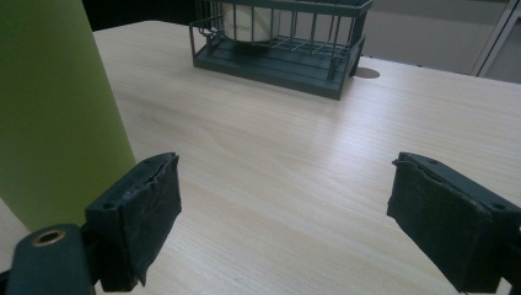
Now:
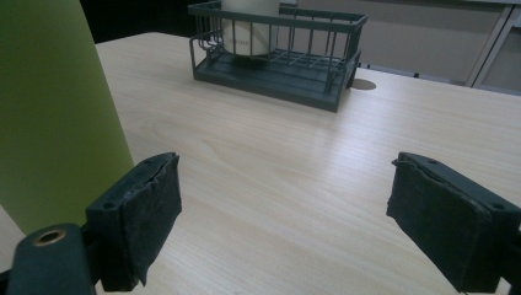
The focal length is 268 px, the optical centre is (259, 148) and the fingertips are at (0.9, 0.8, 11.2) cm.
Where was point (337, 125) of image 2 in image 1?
[340, 113]
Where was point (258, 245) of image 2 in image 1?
[259, 231]
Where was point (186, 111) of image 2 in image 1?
[186, 98]
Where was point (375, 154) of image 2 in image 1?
[378, 141]
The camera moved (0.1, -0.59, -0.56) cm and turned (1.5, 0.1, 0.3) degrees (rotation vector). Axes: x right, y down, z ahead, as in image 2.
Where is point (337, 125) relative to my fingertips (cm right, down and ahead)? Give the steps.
In image 1: (340, 113)
Lens distortion: small
Without the rotation = (340, 113) rotated by (-1.5, -0.1, -0.3) degrees = (339, 120)
Parallax in y = 120 - 125 = -5 px, too small to triangulate
Estimated depth ≈ 31.2 cm
Right of the camera = (x - centre x) × depth / focal length = (337 - 259) × 31.2 / 268 = 9.1 cm
Down from the camera = (y - centre y) × depth / focal length = (125 - 148) × 31.2 / 268 = -2.7 cm
From the fingertips = (right, down, depth) - fingertips = (9.1, -2.7, 31.2) - (0.9, 0.8, 11.2) = (8.2, -3.5, 20.0) cm
Would the fingertips close on that exact spot? no
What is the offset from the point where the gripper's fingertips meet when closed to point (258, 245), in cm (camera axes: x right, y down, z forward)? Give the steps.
In image 1: (259, 231)
Lens distortion: small
Without the rotation = (259, 231) rotated by (-1.5, -0.1, -0.3) degrees = (259, 239)
Parallax in y = 239 - 245 = -6 px, too small to triangulate
Estimated depth ≈ 18.0 cm
Right of the camera = (x - centre x) × depth / focal length = (258 - 259) × 18.0 / 268 = -0.1 cm
Down from the camera = (y - centre y) × depth / focal length = (245 - 148) × 18.0 / 268 = 6.5 cm
From the fingertips = (right, down, depth) - fingertips = (-0.1, 6.5, 18.0) - (0.9, 0.8, 11.2) = (-1.0, 5.7, 6.8) cm
Would the fingertips close on that exact spot? no
